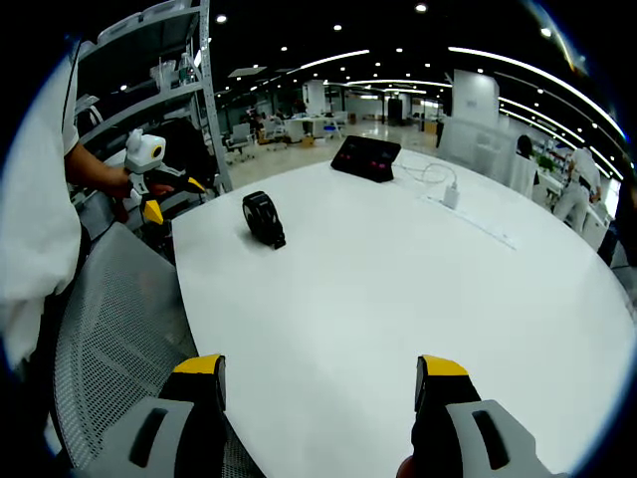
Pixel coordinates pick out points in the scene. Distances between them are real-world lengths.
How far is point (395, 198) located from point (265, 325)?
0.41 m

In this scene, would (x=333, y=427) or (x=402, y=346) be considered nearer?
(x=333, y=427)

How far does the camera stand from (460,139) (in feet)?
2.73

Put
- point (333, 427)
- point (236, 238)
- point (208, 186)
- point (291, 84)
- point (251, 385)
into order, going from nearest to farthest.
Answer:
point (333, 427)
point (251, 385)
point (236, 238)
point (208, 186)
point (291, 84)

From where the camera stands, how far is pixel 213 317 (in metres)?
0.25

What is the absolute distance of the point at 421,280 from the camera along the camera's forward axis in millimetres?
285

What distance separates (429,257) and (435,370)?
0.886 feet

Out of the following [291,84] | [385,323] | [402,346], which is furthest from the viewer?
[291,84]

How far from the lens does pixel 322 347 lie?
221mm

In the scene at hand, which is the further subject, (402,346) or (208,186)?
(208,186)

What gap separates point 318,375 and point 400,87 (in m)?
6.41

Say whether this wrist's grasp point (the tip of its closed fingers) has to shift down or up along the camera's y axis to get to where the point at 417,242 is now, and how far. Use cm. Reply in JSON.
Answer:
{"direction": "up", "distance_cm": 8.1}

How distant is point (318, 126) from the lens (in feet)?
12.37

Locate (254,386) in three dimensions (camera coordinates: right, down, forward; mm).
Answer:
(-71, 142, 183)

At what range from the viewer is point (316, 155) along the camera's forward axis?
319.9cm

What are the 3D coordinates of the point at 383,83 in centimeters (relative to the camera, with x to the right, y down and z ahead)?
(167.5, -459.3, 413.2)

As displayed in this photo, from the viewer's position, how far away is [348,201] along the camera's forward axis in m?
0.47

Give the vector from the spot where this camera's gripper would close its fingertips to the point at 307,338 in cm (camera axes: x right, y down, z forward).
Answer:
(-2.1, 3.6, 10.4)

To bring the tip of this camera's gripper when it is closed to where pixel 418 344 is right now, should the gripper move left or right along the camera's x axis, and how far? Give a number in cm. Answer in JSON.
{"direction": "right", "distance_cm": 10.9}

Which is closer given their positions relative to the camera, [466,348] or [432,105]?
[466,348]

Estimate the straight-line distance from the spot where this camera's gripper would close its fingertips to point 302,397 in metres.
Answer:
0.10

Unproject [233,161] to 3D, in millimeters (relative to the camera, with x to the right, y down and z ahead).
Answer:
(-1684, -1749, 3512)

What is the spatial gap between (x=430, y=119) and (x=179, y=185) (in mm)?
5927

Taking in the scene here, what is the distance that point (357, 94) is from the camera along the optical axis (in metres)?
4.43

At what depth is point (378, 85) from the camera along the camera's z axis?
422.7cm

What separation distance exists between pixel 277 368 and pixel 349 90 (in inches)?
244.13

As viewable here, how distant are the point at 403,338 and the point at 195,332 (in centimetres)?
26.5
